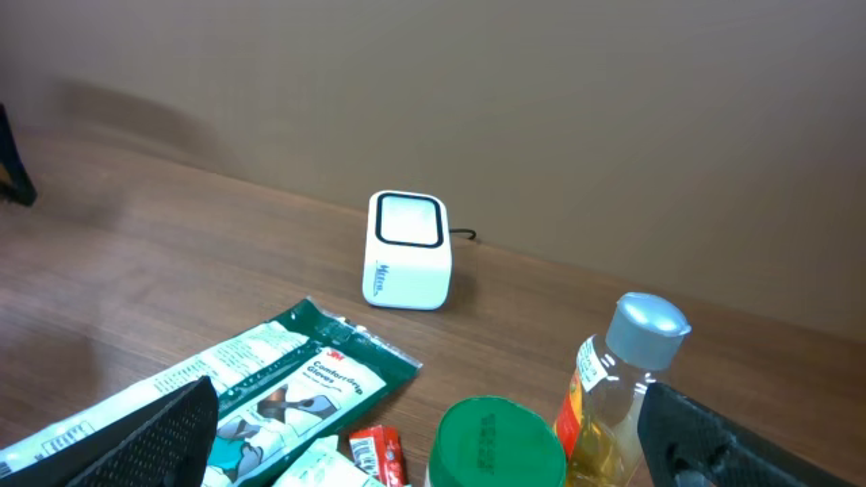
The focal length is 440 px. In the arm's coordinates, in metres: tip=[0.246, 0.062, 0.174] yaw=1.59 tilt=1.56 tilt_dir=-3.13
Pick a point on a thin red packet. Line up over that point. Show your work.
Thin red packet: pixel (376, 451)
Spot straight below the gripper: below the image
Offset right in the image ≈ -0.006 m
Offset up in the image ≈ 0.131 m
Image right, in the arm's axes = (cos(yaw), sin(yaw)) = (cos(1.59), sin(1.59)) = (-0.019, 1.000)
Image up, in the arm's axes = (-sin(yaw), cos(yaw)) = (-1.000, -0.019)
Move = offset right * image right + offset up * image up = -0.006 * (-0.019, 1.000) + 0.131 * (-1.000, -0.019) = (-0.131, -0.008) m
New position = tip + move = (0.246, 0.062) + (-0.131, -0.008) = (0.115, 0.054) m
Distance to move = sqrt((-0.131)^2 + (-0.008)^2) = 0.131 m
Already lined up (within 0.02 m)? 0.131 >= 0.02, so no
